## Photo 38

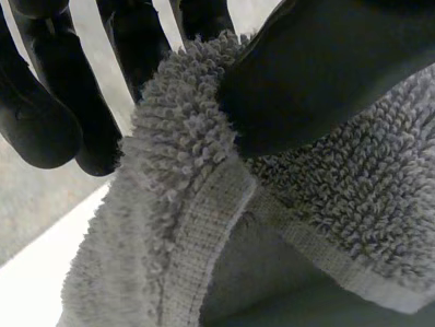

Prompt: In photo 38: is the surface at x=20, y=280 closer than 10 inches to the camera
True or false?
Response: false

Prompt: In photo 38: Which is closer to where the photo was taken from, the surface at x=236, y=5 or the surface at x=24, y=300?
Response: the surface at x=24, y=300

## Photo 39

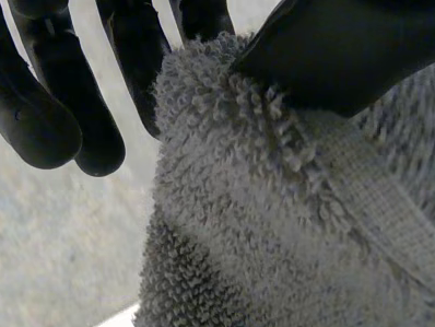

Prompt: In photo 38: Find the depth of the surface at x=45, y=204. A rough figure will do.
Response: 24 inches

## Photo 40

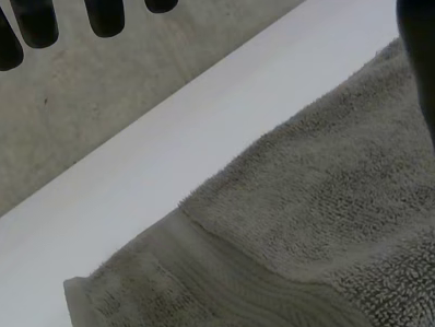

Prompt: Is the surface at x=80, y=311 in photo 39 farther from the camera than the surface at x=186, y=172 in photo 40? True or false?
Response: true

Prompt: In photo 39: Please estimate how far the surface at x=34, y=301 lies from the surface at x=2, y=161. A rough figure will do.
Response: 8 inches

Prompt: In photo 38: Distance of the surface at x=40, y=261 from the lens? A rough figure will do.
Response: 20 inches

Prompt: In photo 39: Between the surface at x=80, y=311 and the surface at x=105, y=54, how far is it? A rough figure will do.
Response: 14 inches

